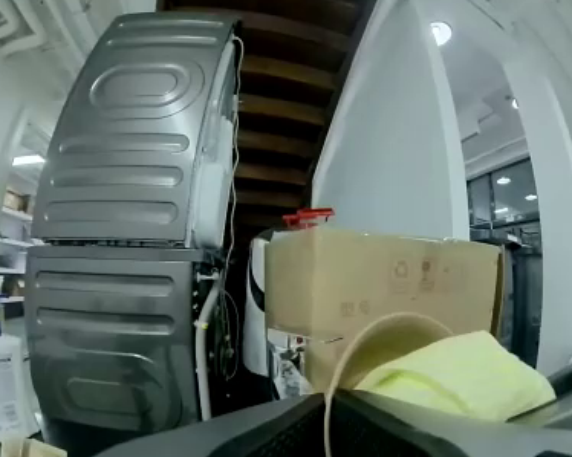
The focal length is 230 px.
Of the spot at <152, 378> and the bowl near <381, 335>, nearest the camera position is the bowl near <381, 335>.
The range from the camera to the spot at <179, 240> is 0.549 metres.
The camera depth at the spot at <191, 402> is 0.474 metres.
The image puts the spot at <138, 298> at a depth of 0.500 metres.
